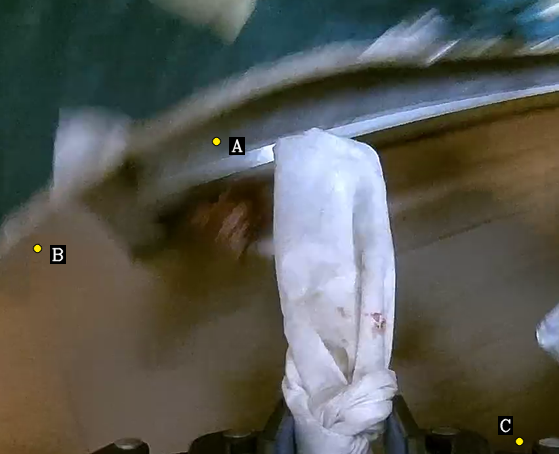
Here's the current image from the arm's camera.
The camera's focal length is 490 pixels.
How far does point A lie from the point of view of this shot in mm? About 286 mm.
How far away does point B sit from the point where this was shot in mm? Depth: 386 mm.
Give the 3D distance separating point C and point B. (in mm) About 440 mm apart.
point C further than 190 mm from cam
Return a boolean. true
